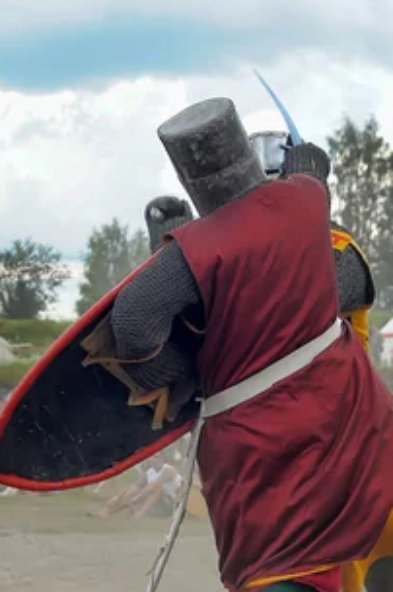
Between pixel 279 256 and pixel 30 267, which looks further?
pixel 30 267

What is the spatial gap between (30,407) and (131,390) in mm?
377

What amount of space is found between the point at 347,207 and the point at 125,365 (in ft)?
199

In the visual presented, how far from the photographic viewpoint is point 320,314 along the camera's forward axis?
14.9 ft

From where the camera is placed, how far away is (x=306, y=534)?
4436mm

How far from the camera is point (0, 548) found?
9761mm

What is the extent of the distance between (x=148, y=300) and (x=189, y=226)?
0.29m

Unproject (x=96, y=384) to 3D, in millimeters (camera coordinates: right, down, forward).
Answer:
(-338, 299, 4866)

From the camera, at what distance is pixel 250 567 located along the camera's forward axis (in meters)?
4.49

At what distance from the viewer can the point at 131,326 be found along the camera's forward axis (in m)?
4.38

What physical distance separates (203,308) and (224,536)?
74 centimetres

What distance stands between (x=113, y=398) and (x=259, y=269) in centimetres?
80

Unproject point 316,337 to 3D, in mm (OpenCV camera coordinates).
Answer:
(380, 133, 4556)

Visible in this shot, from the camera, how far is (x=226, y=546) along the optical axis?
4.59 m

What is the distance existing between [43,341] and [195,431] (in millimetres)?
30334

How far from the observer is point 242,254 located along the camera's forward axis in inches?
174

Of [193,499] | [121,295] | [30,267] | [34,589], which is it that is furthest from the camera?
[30,267]

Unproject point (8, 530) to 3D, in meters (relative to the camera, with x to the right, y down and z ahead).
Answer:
(-1.46, 1.82, 11.19)

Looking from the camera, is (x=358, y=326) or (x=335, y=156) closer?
(x=358, y=326)

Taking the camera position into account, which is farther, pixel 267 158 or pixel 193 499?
pixel 193 499

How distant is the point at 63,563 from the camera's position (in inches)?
360

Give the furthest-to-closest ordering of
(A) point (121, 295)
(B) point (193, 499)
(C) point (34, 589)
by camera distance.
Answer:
(B) point (193, 499) > (C) point (34, 589) > (A) point (121, 295)

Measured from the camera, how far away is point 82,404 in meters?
4.87
